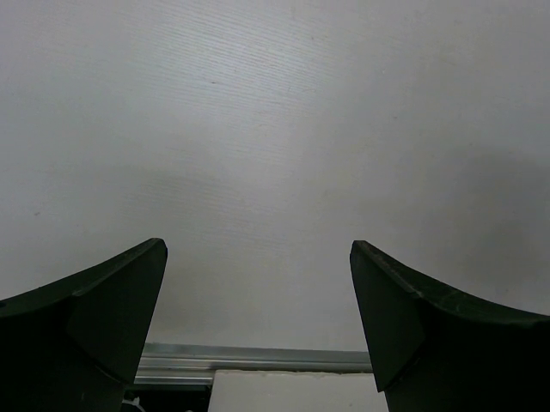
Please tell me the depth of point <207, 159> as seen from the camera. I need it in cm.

about 35.5 cm

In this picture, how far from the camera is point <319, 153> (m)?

about 0.380 m

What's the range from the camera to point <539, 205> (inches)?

about 18.4 in

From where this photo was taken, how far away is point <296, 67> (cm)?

about 35.6 cm

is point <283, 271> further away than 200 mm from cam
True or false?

true

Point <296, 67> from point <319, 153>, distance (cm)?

about 9.5 cm

